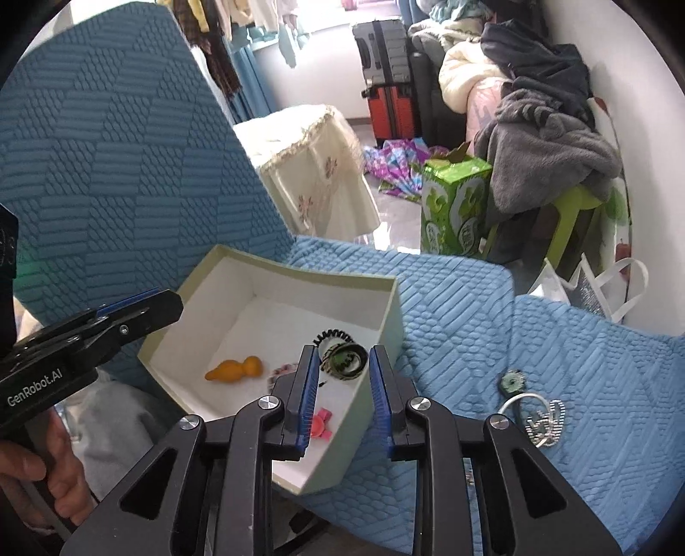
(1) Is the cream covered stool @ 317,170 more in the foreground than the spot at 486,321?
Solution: no
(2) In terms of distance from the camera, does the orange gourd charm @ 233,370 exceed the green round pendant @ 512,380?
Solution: yes
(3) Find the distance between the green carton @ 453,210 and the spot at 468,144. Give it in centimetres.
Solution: around 22.3 centimetres
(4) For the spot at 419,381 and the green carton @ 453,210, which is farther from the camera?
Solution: the green carton @ 453,210
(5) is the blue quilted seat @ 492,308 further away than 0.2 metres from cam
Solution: yes
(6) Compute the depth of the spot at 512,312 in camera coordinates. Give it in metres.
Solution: around 0.269 metres
